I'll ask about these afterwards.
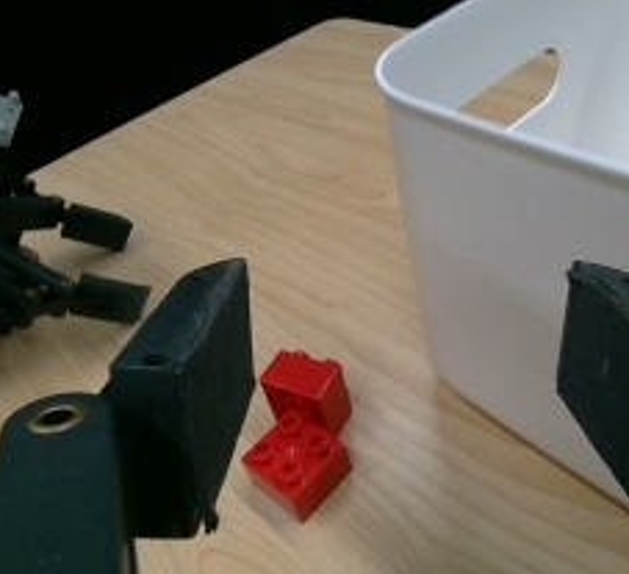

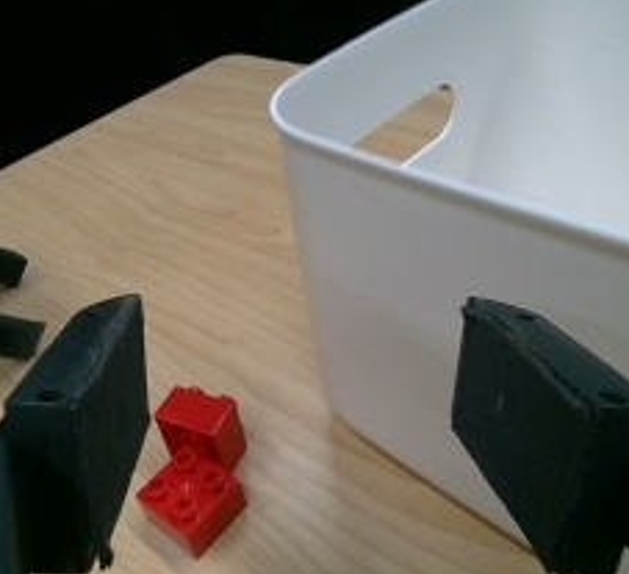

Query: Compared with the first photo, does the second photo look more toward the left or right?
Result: Right.
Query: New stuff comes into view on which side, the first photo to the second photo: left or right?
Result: Right.
